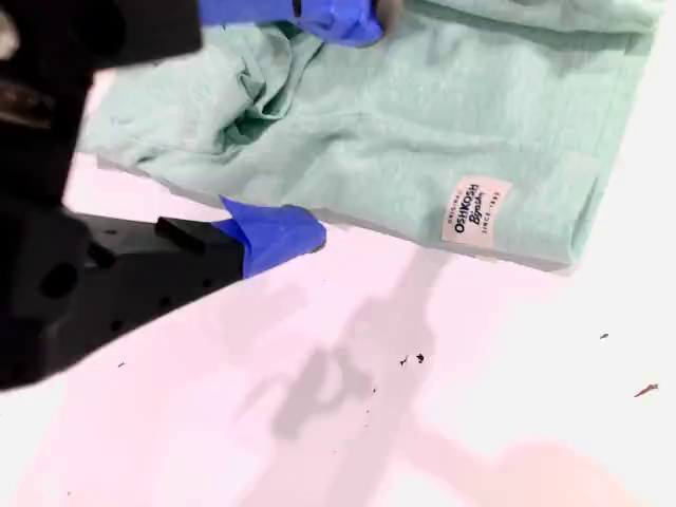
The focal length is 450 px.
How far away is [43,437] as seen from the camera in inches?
11.07

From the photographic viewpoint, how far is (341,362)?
18.1 cm

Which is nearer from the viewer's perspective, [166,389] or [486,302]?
[486,302]

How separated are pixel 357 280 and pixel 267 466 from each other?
0.315 feet

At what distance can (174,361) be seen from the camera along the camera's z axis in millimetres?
230

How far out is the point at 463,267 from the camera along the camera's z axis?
6.38 inches

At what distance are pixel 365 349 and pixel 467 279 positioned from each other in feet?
0.16

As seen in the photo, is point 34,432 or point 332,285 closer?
point 332,285

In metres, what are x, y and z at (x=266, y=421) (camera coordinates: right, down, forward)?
(-0.041, 0.084, 0.198)

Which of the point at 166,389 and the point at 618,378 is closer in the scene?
the point at 618,378

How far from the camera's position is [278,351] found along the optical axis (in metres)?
0.20

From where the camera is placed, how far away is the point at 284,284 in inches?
7.92

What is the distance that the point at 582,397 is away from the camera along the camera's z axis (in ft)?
0.46

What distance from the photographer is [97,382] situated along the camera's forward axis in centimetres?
26.0

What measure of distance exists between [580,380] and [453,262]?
56 millimetres

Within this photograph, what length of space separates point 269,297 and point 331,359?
0.04 meters

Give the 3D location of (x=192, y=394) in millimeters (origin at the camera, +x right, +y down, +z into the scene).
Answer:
(-81, 79, 221)
